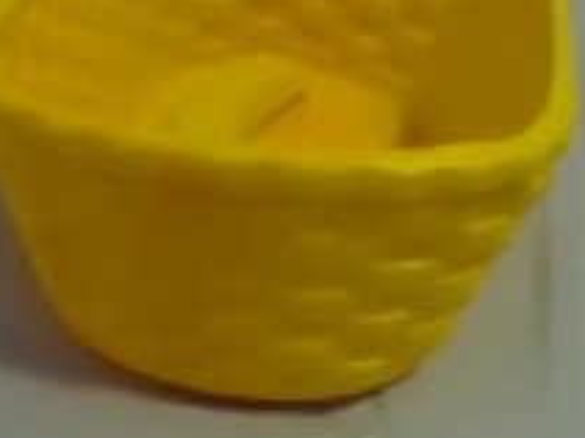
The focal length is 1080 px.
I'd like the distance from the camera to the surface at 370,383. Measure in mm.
366

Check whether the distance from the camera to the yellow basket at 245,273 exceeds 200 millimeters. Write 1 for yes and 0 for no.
1

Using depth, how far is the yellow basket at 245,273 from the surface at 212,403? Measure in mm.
78

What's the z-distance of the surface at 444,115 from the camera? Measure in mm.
463

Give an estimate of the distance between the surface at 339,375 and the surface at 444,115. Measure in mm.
153

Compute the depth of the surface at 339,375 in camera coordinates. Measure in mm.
357

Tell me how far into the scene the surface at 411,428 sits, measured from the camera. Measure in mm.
371

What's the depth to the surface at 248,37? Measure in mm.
512

